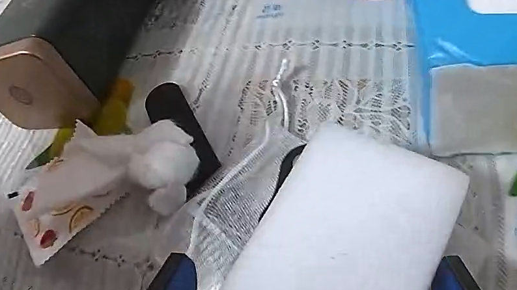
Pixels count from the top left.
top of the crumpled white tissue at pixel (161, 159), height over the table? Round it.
Measured up from the table, the highest point of the crumpled white tissue at pixel (161, 159) is at 3 cm.
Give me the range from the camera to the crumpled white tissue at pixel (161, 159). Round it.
The distance between the lens and the crumpled white tissue at pixel (161, 159) is 14 cm.
